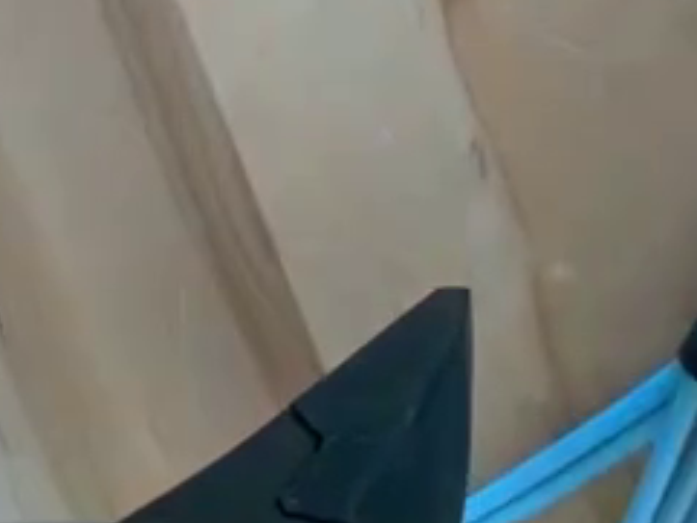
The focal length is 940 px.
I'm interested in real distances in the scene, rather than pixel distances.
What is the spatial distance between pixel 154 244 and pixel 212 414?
0.032m

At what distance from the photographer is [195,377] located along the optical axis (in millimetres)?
173

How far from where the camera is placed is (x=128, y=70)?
0.155m

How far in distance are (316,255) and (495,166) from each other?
0.115 ft

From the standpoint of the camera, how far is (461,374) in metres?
0.092

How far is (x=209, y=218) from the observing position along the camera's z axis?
0.158 m

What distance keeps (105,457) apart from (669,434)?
0.374ft

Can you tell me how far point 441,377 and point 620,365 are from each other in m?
0.055

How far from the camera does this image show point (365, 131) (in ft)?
0.447

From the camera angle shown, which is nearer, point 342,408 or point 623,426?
point 342,408

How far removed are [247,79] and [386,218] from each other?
0.097ft

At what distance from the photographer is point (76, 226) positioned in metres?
0.174

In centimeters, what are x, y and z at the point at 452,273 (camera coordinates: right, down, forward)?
(1.6, 0.2, 13.8)

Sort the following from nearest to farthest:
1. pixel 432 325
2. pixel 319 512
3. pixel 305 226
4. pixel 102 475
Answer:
pixel 319 512 < pixel 432 325 < pixel 305 226 < pixel 102 475

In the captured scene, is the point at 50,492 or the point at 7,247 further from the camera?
the point at 50,492

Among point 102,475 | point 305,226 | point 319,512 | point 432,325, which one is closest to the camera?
point 319,512

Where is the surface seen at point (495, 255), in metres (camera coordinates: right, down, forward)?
(0.021, -0.001, 0.133)

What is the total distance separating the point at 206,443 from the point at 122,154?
0.054 m

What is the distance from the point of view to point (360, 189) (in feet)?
0.461

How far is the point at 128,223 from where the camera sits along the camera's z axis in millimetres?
167

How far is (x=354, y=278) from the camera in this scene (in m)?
0.147

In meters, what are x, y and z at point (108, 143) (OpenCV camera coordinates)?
(-0.038, -0.020, 0.163)

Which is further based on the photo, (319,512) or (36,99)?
(36,99)
